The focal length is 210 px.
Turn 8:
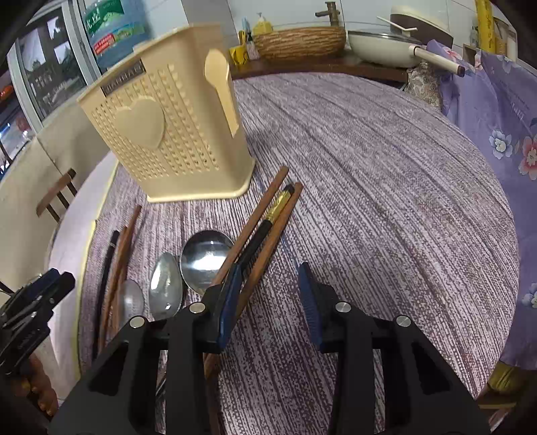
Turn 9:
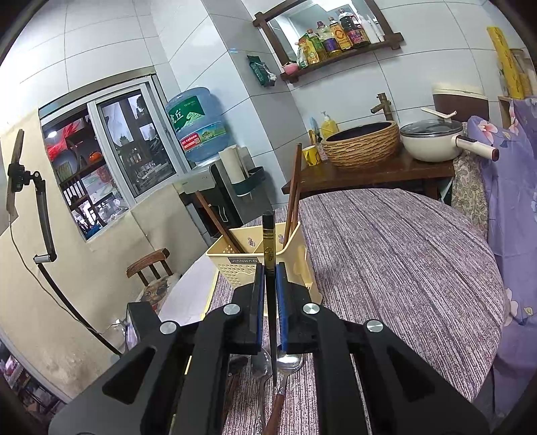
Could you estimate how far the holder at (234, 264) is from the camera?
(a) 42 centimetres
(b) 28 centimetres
(b) 28 centimetres
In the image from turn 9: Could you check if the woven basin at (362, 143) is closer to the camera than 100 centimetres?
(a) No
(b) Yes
(b) Yes
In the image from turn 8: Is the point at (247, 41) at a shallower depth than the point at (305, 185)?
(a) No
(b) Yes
(a) No
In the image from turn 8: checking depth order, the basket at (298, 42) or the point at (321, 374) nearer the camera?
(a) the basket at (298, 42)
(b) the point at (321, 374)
(b) the point at (321, 374)
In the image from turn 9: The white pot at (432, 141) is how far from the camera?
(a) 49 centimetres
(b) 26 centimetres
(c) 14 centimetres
(a) 49 centimetres
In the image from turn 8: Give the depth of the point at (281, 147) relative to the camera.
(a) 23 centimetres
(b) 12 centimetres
(a) 23 centimetres
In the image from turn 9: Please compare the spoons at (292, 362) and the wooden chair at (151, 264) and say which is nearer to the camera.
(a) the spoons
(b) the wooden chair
(a) the spoons
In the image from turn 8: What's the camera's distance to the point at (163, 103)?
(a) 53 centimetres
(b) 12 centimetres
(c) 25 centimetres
(b) 12 centimetres
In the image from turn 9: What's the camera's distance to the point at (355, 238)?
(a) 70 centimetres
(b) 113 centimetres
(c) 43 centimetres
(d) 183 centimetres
(c) 43 centimetres
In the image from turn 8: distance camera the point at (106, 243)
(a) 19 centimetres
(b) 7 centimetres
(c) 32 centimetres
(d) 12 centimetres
(a) 19 centimetres
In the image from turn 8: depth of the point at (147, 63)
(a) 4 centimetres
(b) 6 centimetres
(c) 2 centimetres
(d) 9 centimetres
(d) 9 centimetres
